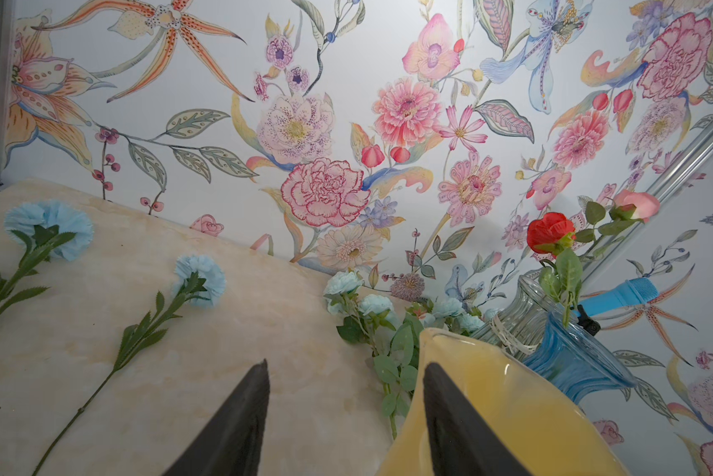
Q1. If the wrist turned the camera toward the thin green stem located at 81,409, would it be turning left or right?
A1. Left

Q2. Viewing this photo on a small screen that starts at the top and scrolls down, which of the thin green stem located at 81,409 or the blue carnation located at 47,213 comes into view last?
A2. The thin green stem

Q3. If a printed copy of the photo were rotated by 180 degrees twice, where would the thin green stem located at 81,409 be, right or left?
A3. Left

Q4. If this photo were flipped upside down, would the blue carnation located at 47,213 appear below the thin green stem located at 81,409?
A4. Yes

